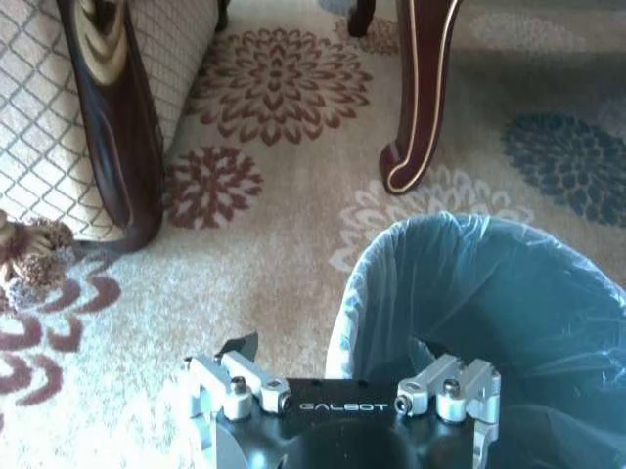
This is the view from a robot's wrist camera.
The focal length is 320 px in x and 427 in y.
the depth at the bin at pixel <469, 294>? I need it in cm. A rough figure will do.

28 centimetres

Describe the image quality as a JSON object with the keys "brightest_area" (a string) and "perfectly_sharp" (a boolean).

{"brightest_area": "lower left", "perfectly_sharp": false}

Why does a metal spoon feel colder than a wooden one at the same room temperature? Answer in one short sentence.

Metal conducts heat away from your hand faster than wood does.

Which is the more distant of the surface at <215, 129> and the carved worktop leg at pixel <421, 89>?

the surface at <215, 129>

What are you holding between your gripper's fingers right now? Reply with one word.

Nothing

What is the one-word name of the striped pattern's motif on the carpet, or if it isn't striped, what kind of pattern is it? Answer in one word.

Floral

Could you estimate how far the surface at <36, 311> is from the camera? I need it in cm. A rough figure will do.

49 centimetres

